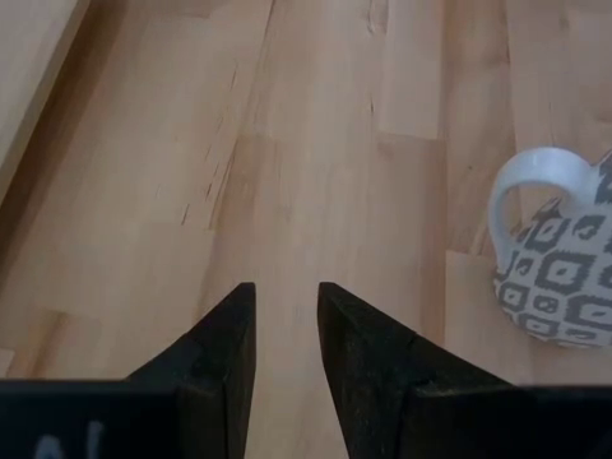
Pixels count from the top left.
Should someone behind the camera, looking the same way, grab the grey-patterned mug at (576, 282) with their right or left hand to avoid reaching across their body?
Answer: right
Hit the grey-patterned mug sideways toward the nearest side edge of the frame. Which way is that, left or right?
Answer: right
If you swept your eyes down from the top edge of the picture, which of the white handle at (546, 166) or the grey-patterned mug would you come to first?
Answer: the white handle
